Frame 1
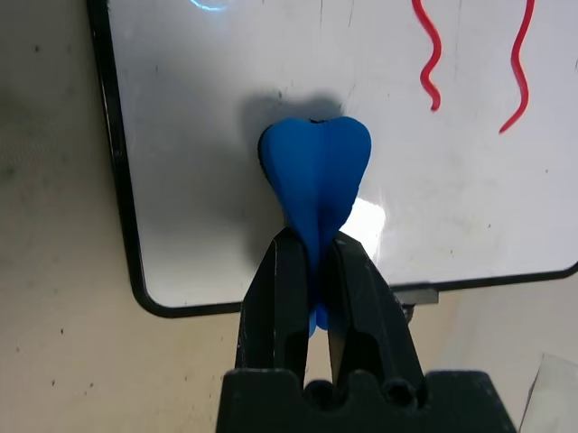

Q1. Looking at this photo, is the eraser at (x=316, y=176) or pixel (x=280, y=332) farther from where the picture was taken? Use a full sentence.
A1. In terms of distance to the camera, between the eraser at (x=316, y=176) and pixel (x=280, y=332) the larger belongs to the eraser at (x=316, y=176).

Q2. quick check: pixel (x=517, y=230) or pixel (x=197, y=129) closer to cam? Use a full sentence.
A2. In the comparison between pixel (x=517, y=230) and pixel (x=197, y=129), the closer to the camera is pixel (x=197, y=129).

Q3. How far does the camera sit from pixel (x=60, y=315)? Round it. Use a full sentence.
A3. Pixel (x=60, y=315) lies at roughly 4 in from the camera.

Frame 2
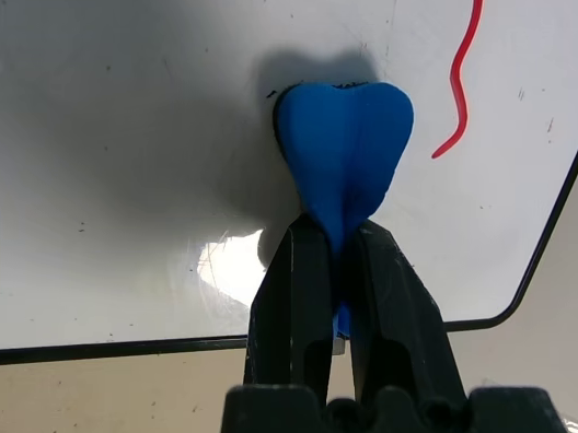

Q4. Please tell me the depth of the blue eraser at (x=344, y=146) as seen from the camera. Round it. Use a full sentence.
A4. Looking through the camera, the blue eraser at (x=344, y=146) is about 4 in away.

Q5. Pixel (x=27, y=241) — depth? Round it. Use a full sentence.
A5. The z-distance from the camera to pixel (x=27, y=241) is 4 in.

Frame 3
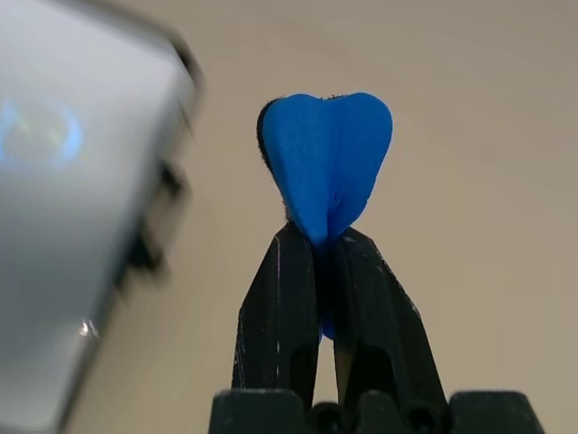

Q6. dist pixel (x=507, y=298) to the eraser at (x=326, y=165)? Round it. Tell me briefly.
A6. Straight-line distance, pixel (x=507, y=298) to the eraser at (x=326, y=165): 11 in.

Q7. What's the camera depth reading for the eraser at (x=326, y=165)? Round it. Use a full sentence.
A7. The depth of the eraser at (x=326, y=165) is 4 in.

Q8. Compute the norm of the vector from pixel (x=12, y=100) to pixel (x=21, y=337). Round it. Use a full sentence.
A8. Pixel (x=12, y=100) and pixel (x=21, y=337) sit about 4 in from each other.

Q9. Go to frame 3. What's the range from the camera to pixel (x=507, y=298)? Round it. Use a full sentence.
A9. Measured from the camera, pixel (x=507, y=298) is 13 in away.

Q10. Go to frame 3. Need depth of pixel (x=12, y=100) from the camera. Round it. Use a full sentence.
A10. The z-distance from the camera to pixel (x=12, y=100) is 7 in.

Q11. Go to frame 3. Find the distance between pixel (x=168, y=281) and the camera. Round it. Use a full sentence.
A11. The camera is separated from pixel (x=168, y=281) by 10 in.

